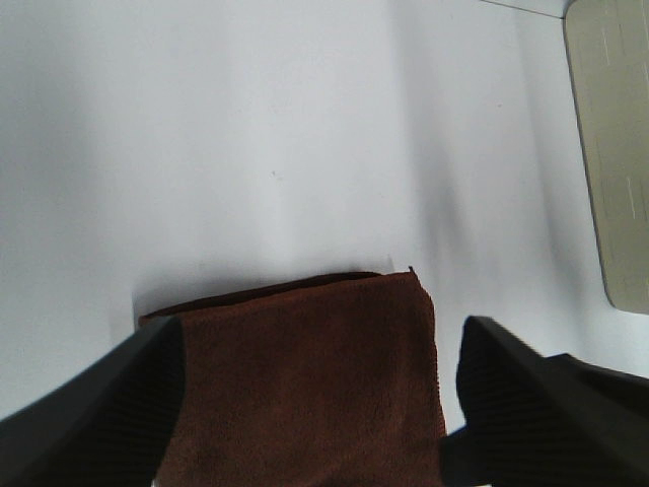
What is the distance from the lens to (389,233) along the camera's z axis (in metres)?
0.331

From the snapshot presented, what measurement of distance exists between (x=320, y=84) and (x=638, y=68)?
0.981 ft

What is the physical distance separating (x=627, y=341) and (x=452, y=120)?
334mm

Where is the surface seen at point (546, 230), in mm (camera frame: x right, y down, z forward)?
(199, 8, 450)

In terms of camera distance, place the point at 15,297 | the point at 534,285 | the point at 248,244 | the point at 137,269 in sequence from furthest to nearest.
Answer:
the point at 534,285
the point at 248,244
the point at 137,269
the point at 15,297

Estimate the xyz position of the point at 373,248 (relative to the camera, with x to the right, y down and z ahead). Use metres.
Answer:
(0.033, 0.017, 0.321)

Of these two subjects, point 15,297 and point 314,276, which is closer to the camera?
point 15,297

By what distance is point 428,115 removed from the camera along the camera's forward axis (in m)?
0.364

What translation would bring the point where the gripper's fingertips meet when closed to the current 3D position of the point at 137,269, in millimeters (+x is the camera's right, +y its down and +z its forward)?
(-85, -10, 110)

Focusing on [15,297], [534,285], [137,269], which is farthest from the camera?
[534,285]

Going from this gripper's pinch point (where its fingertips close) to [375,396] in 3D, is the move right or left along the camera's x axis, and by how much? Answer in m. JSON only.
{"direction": "right", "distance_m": 0.032}

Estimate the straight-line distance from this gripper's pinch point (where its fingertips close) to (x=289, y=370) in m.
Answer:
0.157

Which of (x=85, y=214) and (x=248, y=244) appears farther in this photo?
(x=248, y=244)

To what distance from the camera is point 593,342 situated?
1.594ft

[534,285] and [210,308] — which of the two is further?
[534,285]

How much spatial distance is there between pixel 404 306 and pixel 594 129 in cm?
29.0

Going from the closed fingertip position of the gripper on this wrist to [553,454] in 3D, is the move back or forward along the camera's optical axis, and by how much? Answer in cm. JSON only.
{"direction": "back", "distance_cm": 4.2}

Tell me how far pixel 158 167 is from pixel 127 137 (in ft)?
0.063

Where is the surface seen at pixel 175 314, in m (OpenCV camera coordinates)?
(-0.068, 0.043, 0.234)

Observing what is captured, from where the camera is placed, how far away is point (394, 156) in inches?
13.36

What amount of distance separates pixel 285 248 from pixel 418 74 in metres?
0.170

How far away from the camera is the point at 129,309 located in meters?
0.227

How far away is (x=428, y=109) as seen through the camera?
36.4 centimetres

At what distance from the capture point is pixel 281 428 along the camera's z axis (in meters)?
0.267

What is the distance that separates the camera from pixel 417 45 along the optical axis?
36.2 centimetres

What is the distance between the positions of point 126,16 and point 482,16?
0.294 meters

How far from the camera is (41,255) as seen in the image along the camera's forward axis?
0.682ft
